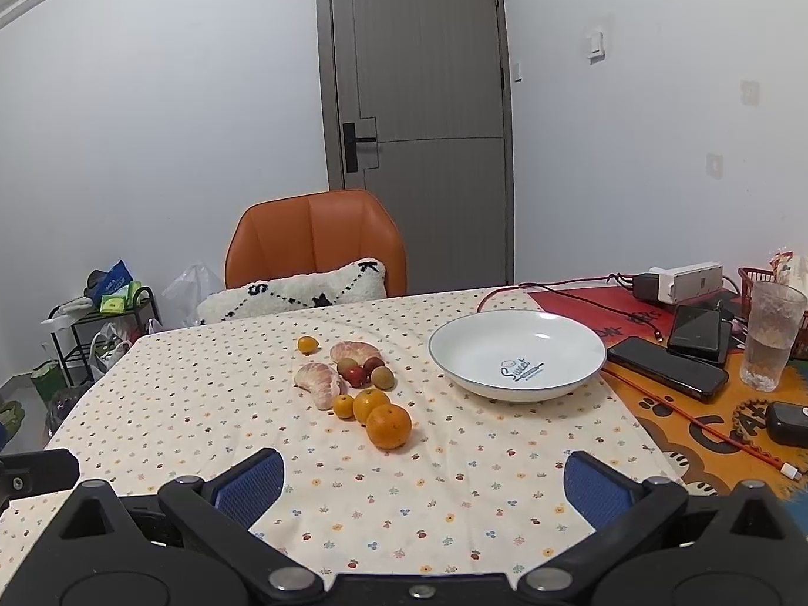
If the phone at (x=691, y=377) and the small orange at (x=387, y=423) swapped places, would the phone at (x=691, y=377) end up farther right in the picture?

No.

If you flipped this picture across its horizontal axis, on which side of the phone at (x=691, y=377) would the small orange at (x=387, y=423) be: left or right?

Left.

Splitting the photo down the middle, which half would be safe to throw away if the part of the rack at (x=143, y=298) is needed, left or right?

Right.

